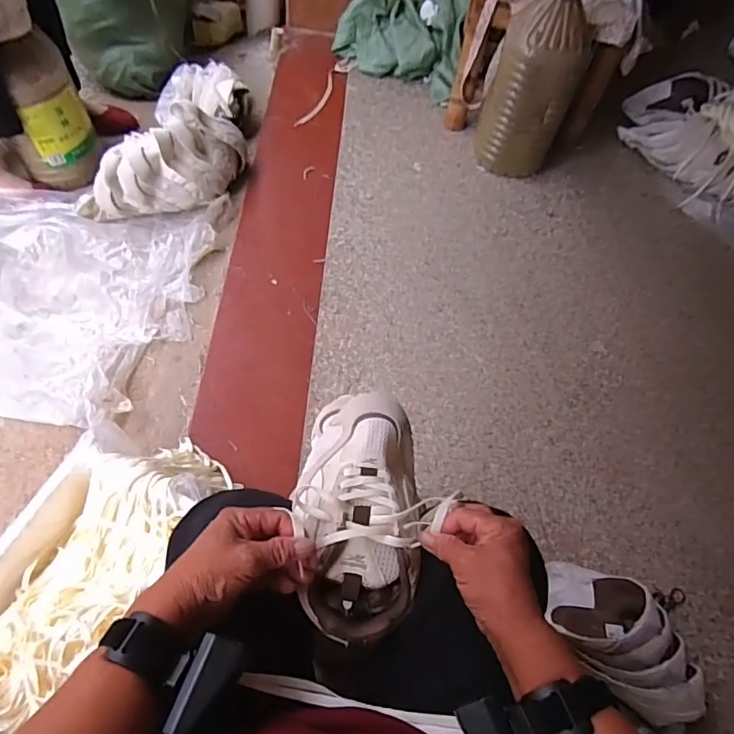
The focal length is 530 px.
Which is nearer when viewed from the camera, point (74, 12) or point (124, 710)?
point (124, 710)

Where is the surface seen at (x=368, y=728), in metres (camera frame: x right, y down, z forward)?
(0.002, 0.269, 0.350)

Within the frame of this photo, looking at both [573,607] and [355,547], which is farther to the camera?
[573,607]

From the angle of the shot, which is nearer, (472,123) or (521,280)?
(521,280)

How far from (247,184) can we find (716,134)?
1.209 m

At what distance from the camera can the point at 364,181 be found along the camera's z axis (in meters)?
1.438

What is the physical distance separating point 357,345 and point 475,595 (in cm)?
80.1

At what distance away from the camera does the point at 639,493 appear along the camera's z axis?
1.004m

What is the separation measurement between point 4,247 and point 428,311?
987 mm

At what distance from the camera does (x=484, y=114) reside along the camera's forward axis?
1537 mm

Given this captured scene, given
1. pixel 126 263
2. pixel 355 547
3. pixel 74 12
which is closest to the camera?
pixel 355 547

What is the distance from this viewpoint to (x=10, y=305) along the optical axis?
1.134 metres

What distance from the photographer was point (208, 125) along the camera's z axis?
1.271 m

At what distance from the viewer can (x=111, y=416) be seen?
3.191ft

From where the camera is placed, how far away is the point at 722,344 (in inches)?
50.29

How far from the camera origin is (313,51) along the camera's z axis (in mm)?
1731

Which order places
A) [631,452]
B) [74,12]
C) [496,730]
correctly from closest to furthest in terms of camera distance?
[496,730], [631,452], [74,12]

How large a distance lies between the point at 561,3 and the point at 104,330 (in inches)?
46.84

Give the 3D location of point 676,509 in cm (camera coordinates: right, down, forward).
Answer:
(58.7, 27.9, 99.0)

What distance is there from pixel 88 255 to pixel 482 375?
2.945ft

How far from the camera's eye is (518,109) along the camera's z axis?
1400mm

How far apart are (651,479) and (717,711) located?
0.409 meters

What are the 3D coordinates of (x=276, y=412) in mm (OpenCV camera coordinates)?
(-176, 99, 1019)
